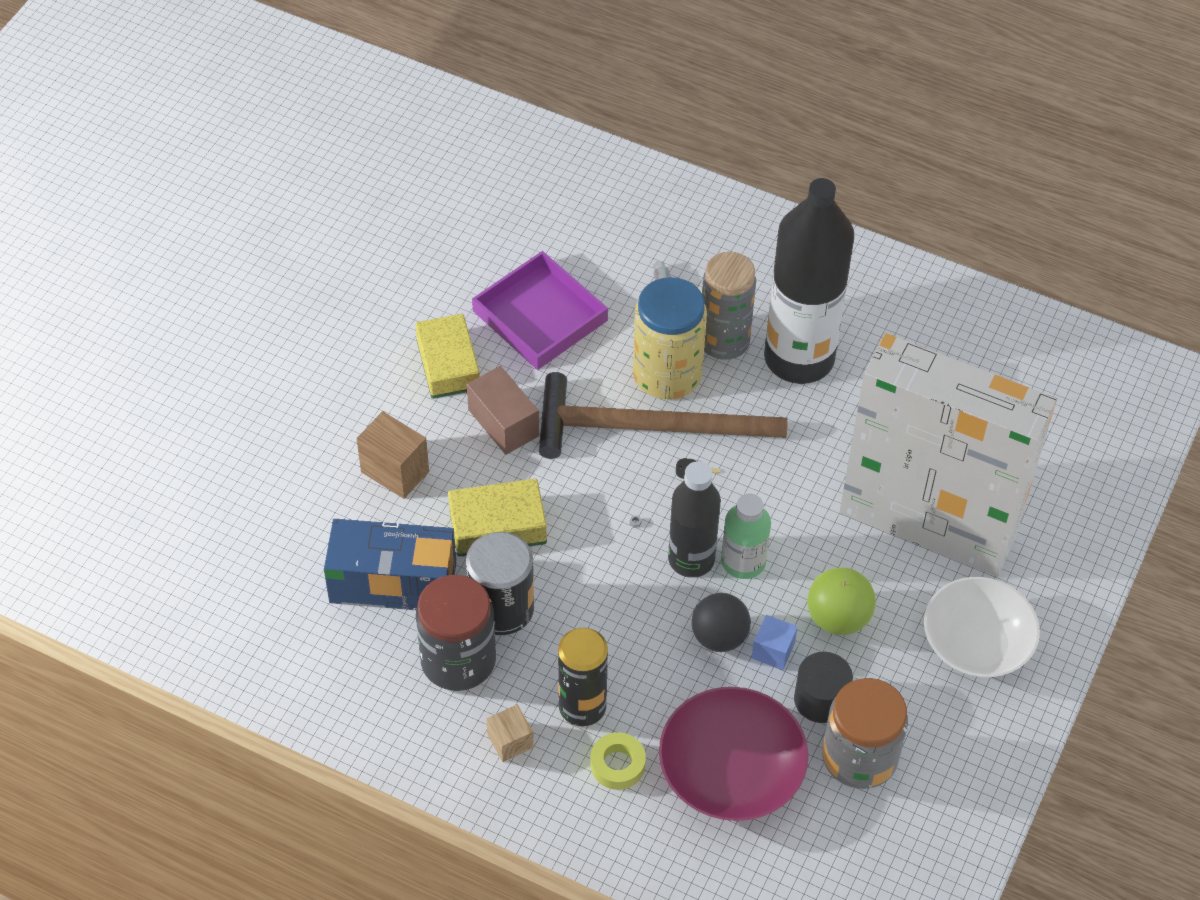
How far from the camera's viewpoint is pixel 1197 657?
138.13 inches

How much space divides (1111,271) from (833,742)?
1740 millimetres

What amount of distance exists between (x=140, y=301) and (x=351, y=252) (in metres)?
0.271

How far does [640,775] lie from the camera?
2486mm

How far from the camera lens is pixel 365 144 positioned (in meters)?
3.018

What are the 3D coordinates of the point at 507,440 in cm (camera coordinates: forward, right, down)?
(271.4, -11.0, -1.1)

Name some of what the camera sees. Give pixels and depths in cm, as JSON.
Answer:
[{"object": "sponge", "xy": [446, 355], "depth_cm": 277.4}, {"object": "cylinder", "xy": [820, 684], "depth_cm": 250.3}]

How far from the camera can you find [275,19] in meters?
3.147

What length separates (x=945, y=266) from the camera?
2910 mm

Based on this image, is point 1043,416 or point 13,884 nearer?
point 1043,416

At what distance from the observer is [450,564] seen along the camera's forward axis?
2.582 meters

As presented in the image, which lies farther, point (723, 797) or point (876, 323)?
point (876, 323)

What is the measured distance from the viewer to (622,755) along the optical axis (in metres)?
2.511

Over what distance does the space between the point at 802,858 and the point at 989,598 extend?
0.388 metres

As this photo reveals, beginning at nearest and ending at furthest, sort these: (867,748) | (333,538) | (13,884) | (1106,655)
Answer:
(867,748)
(333,538)
(13,884)
(1106,655)

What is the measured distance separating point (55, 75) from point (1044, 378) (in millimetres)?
1372

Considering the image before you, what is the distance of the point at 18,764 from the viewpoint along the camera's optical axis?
2.779 m

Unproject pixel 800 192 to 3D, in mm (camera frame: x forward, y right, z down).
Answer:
(4036, 353, -454)
